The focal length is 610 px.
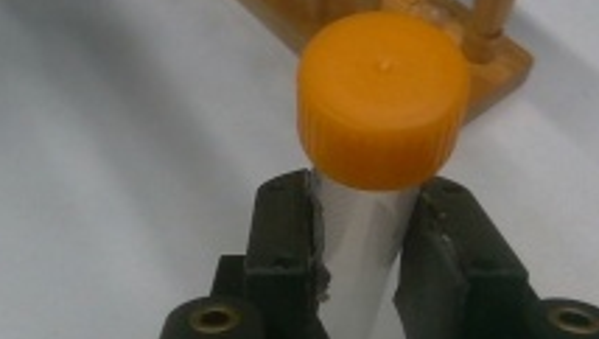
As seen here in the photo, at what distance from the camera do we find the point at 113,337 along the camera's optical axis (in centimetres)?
19.7

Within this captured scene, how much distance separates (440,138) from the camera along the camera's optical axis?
2.29 inches

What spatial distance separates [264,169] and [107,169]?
6.0 centimetres

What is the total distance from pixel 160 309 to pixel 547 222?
14.2 centimetres

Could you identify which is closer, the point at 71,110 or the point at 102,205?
the point at 102,205

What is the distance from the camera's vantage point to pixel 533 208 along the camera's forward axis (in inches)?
8.93

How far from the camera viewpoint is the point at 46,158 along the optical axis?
0.24m

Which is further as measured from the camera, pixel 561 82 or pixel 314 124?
pixel 561 82

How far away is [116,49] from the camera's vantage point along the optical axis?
27.1cm

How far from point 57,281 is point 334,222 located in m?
0.16

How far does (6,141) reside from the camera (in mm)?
243

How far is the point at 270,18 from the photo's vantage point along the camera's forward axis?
0.889 feet

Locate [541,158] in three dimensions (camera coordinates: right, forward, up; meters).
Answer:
(0.095, 0.240, 0.004)

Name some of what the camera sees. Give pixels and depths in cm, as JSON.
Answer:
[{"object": "orange cap", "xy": [384, 102], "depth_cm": 5.7}]

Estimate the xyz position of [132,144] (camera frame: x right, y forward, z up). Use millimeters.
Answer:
(-66, 242, 10)

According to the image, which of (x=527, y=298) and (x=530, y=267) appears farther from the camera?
(x=530, y=267)

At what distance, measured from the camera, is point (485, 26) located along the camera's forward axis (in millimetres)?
231

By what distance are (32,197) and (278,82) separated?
108mm
